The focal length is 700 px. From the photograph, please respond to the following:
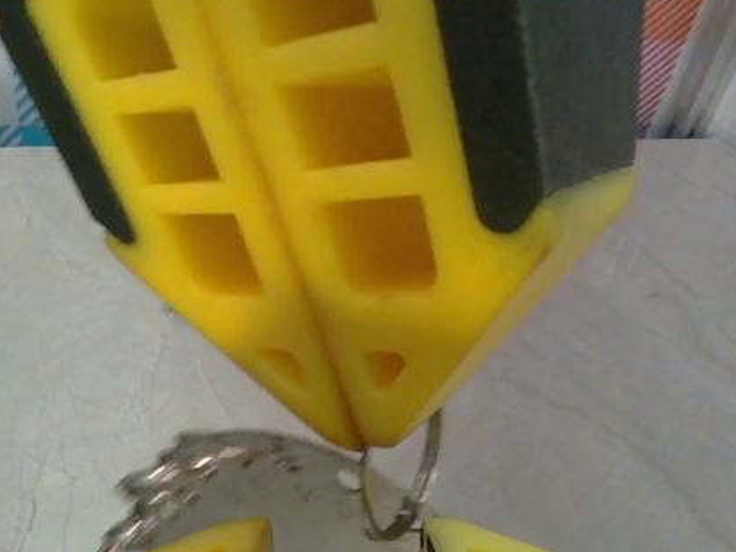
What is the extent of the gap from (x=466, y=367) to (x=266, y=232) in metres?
0.02

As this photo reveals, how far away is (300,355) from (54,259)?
35.0cm

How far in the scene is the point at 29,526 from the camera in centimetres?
24.8

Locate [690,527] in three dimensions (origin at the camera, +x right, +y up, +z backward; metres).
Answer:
(0.137, -0.107, -0.300)

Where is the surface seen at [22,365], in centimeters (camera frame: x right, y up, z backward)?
(-15.7, -4.1, -31.0)

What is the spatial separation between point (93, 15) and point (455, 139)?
0.03m

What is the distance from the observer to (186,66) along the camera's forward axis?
0.06m

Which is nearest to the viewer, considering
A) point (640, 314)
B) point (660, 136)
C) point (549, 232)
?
point (549, 232)

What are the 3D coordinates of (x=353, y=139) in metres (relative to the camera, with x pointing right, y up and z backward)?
(-0.001, 0.011, -0.058)

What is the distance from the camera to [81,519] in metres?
0.25

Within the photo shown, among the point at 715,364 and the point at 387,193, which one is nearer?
the point at 387,193

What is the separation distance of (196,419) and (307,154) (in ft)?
0.87

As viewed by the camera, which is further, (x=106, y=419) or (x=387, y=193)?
(x=106, y=419)

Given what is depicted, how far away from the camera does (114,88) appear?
2.42 inches

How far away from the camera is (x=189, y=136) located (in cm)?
6.6

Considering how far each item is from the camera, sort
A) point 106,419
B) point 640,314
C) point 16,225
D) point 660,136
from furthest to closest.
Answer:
point 660,136 → point 640,314 → point 16,225 → point 106,419

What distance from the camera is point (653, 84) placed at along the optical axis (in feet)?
2.38

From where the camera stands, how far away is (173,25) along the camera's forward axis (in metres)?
0.06

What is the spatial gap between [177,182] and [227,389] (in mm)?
265

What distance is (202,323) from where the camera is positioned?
7.5cm

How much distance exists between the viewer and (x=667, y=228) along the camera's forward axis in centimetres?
52.6

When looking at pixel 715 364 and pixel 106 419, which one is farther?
pixel 715 364

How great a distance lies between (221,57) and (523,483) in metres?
0.28
